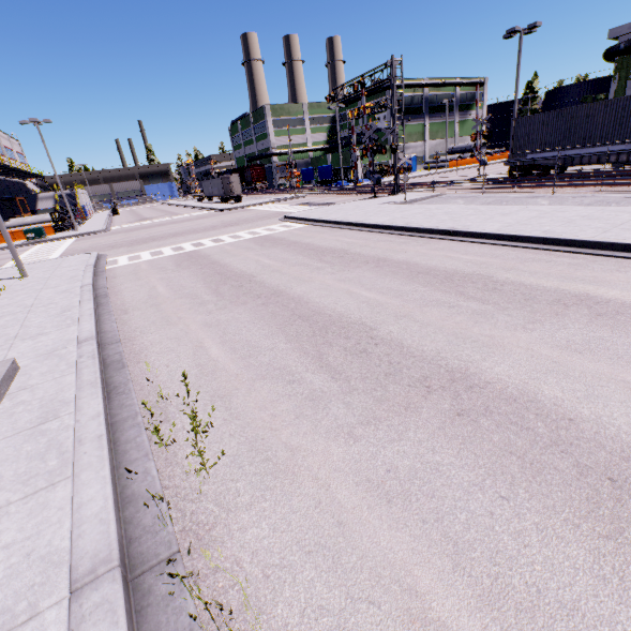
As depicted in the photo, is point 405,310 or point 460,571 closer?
point 460,571

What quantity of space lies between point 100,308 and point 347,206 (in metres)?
18.0

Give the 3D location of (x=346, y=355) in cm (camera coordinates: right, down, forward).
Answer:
(52, 65, 570)

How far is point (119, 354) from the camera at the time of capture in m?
6.70

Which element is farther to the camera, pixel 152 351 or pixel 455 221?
pixel 455 221

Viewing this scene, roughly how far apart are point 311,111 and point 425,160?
24698mm

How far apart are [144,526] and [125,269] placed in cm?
1377

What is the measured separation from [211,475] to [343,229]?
14.6m

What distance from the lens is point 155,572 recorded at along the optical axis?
2.79m

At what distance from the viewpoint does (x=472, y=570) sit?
259cm

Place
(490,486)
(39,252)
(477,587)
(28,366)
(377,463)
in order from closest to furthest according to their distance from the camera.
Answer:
(477,587) < (490,486) < (377,463) < (28,366) < (39,252)

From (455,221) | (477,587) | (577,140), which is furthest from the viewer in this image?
(577,140)

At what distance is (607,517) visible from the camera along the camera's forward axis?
281 centimetres

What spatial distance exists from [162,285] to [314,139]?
224ft

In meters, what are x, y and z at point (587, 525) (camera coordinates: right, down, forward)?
(2.18, 1.68, 2.78)

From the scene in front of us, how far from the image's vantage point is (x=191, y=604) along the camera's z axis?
255 cm

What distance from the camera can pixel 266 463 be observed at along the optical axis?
3.79m

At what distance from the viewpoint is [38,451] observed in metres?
4.04

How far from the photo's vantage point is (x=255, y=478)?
362 cm

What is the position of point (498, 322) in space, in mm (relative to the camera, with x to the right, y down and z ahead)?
(3228, 126, 6056)

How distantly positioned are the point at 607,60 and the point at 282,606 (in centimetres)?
4660

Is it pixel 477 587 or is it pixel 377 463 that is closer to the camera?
pixel 477 587

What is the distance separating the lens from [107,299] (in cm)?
1040
